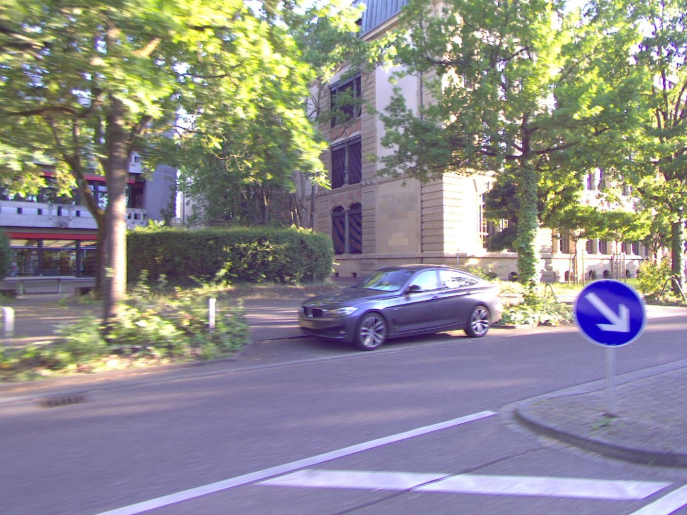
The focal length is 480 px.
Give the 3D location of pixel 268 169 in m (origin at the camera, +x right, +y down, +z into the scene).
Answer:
(-1.56, -1.77, 9.89)

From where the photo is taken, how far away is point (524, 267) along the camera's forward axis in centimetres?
1389

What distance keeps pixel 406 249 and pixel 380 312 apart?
69.1 feet

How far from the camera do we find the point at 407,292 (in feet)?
30.6

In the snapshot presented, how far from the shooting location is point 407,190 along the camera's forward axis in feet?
97.7

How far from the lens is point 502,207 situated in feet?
76.8

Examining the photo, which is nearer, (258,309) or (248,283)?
(258,309)

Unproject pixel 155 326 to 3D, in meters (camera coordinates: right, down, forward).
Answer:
(-2.96, 1.04, 7.44)

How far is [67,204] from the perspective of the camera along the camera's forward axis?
3331 cm

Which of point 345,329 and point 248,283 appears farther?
point 248,283

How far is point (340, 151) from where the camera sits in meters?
35.9

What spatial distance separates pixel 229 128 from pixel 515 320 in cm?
790

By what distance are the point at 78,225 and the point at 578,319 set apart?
121 ft

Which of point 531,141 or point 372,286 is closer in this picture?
point 372,286

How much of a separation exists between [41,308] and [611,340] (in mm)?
13665

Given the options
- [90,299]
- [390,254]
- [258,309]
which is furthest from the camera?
[390,254]

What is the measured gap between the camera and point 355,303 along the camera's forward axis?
858 centimetres

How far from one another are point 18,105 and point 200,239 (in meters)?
10.0

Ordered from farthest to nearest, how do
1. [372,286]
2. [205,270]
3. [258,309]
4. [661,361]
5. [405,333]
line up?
[205,270] → [258,309] → [405,333] → [372,286] → [661,361]

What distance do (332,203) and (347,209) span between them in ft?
7.27

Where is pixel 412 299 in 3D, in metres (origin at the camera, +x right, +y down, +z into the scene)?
(1.35, 0.79, 9.36)

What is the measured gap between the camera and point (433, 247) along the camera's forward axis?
27.7 metres

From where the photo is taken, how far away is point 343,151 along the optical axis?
1390 inches
